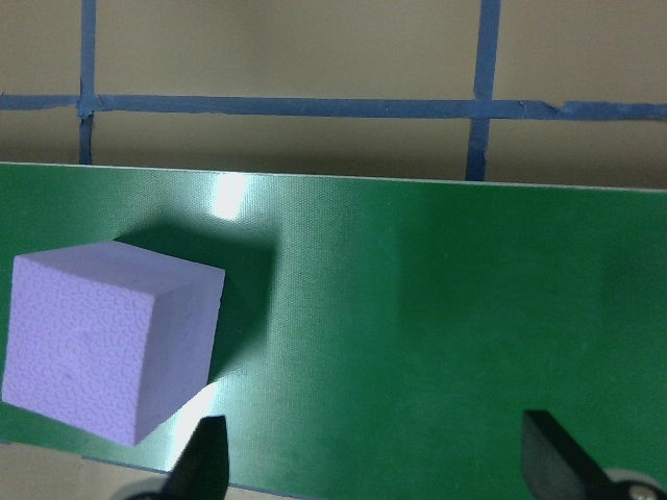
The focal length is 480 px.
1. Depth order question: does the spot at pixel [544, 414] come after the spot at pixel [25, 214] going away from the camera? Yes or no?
no
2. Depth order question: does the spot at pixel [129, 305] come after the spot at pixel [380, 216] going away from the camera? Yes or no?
no
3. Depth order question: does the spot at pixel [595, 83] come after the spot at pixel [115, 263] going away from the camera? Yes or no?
yes
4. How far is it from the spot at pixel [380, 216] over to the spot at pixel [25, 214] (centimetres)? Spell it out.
eighteen centimetres
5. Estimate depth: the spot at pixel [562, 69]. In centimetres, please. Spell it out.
twenty-five centimetres
